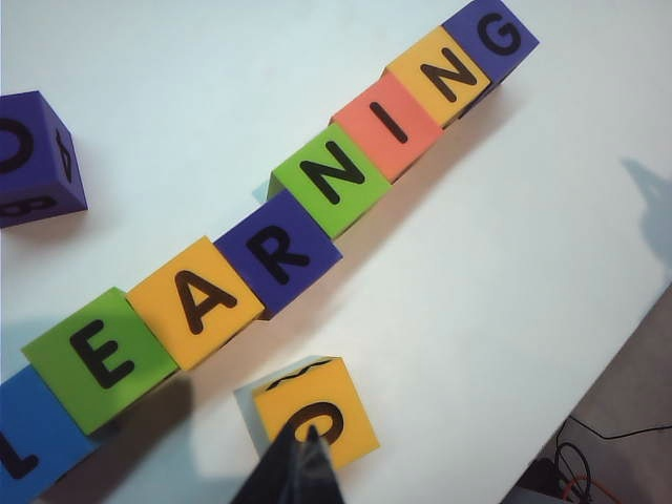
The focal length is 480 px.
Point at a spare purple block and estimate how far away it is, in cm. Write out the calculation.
Position in the image: (37, 159)
Opposite edges: (17, 94), (44, 218)
Size in pixels = sqrt((44 - 17)^2 + (218 - 94)^2) = 127 px
True size ≈ 7.0 cm
Depth = focal length * true size / size in pixels = 480 * 7.0 / 127 = 26.5 cm
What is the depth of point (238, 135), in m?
0.316
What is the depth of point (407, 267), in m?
0.322
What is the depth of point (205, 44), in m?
0.324
